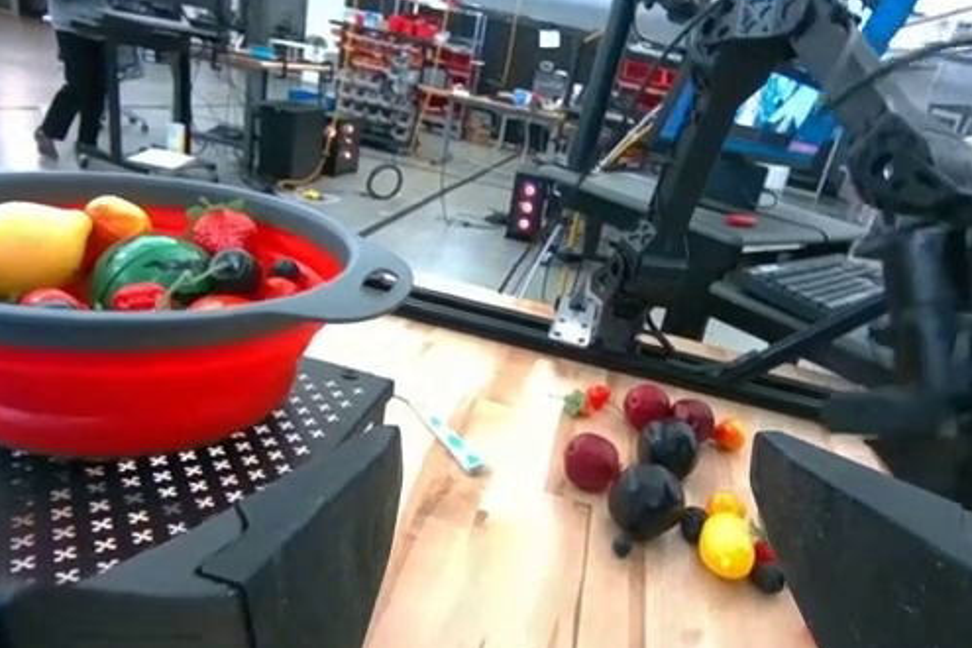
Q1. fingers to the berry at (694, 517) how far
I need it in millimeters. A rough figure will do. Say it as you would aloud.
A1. four hundred thirty-one millimetres

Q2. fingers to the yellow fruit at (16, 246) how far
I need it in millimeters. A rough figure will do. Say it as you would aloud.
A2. two hundred eighty-six millimetres

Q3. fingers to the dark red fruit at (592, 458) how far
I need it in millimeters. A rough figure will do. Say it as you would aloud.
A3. four hundred thirty-six millimetres

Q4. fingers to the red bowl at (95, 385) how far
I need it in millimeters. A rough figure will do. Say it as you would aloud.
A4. one hundred eighty millimetres

